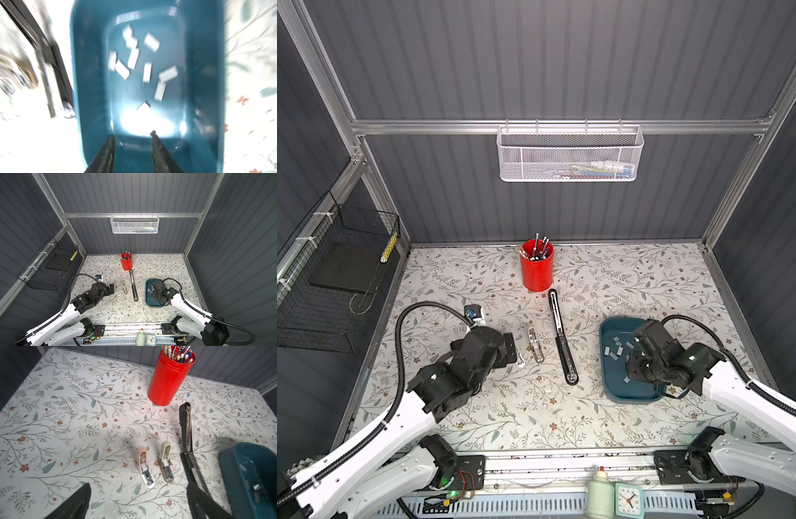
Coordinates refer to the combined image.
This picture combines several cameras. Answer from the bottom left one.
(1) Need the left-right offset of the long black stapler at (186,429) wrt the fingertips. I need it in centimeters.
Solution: right by 14.8
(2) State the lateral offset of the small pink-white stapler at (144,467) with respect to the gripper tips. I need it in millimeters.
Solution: right by 18
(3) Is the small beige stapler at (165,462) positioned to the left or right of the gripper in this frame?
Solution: right
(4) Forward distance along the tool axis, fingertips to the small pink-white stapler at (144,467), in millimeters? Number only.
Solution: 132
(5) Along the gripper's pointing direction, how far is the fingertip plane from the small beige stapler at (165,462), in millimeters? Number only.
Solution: 148
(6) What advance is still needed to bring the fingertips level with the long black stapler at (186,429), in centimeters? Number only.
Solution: 20.1
